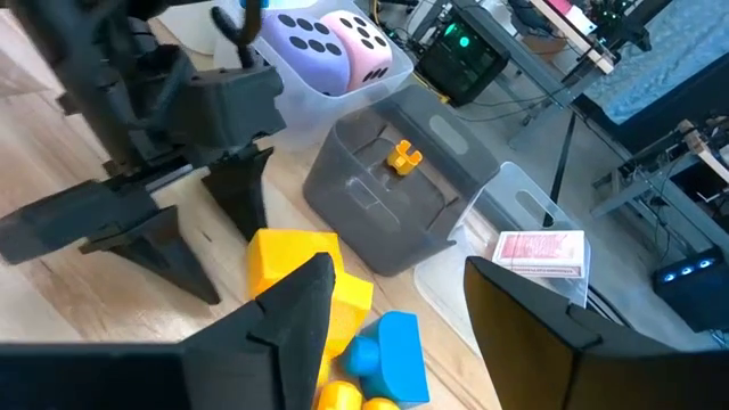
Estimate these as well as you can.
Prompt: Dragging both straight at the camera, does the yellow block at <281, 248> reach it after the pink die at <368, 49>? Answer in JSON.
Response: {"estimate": "no"}

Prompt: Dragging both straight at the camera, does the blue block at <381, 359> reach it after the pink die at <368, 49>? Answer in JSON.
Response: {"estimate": "no"}

